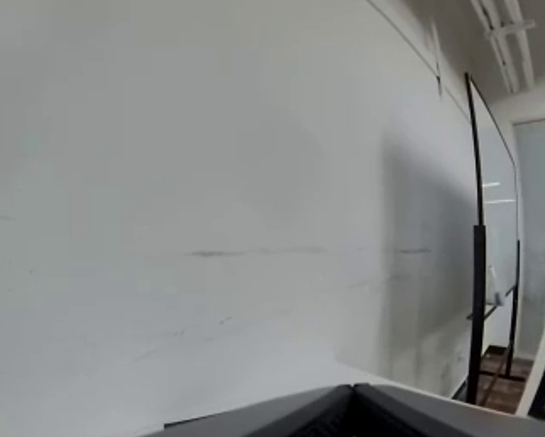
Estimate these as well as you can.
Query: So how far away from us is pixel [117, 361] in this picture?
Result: I'd estimate 0.375 meters.
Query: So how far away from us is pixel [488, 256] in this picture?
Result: I'd estimate 0.622 meters.
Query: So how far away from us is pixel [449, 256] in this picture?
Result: I'd estimate 1.131 meters.
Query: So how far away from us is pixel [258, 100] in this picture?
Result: I'd estimate 0.603 meters.
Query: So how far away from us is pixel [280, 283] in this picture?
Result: I'd estimate 0.566 meters.
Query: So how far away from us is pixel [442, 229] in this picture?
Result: I'd estimate 1.109 meters.
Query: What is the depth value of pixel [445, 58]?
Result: Depth: 1.541 meters.
